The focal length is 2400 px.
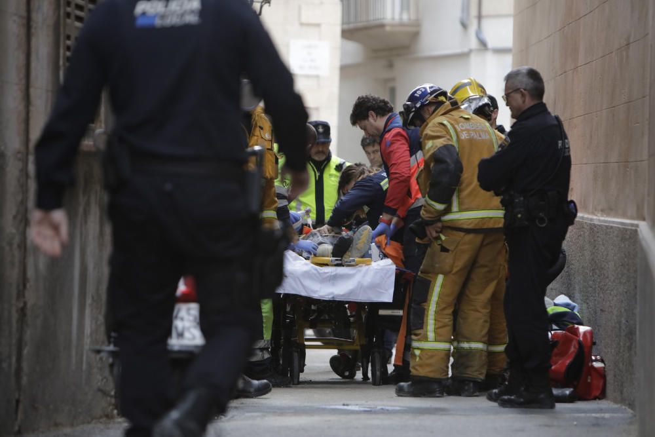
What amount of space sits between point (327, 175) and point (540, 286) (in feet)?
19.6

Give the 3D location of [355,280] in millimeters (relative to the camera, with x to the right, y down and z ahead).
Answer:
(197, 441, 17031)

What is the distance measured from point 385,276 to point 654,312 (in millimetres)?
5658

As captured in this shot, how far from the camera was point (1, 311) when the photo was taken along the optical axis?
10.8 meters

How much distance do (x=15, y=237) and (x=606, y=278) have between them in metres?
5.76

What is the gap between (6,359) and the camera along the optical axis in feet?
35.6

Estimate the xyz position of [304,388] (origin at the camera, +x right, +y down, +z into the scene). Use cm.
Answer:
(-17, 123, 1733)

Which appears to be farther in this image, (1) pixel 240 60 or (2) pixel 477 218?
(2) pixel 477 218

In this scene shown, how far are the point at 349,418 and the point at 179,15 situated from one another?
5.72 metres

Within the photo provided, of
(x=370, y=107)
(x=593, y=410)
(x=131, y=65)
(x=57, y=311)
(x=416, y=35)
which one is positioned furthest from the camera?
(x=416, y=35)

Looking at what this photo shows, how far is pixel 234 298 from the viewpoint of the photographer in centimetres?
795

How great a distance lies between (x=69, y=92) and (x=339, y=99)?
5745cm

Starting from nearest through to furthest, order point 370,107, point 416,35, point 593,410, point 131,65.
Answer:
point 131,65
point 593,410
point 370,107
point 416,35

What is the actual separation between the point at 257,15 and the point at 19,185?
8.90 ft

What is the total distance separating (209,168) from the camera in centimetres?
796

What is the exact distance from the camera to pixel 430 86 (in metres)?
16.4

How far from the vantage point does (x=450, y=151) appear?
15430 mm

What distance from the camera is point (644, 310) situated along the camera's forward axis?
1220 cm

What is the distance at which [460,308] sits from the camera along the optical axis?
53.0 ft

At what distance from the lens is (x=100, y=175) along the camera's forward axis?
1237 centimetres

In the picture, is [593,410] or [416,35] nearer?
[593,410]

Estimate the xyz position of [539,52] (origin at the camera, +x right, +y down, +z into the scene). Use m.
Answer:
(2.02, -1.59, 22.92)

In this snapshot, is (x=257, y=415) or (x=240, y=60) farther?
(x=257, y=415)
